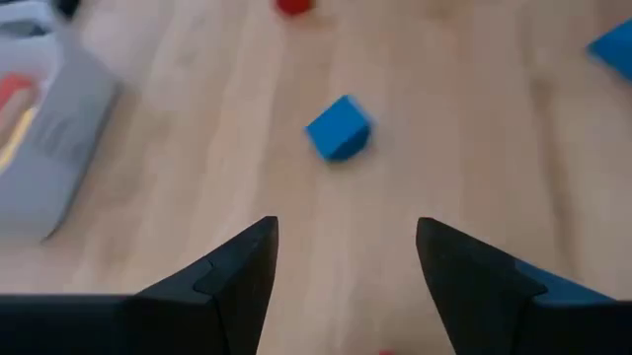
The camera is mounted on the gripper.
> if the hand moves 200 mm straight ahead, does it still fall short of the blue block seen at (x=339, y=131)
no
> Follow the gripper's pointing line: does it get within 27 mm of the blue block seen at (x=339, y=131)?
yes
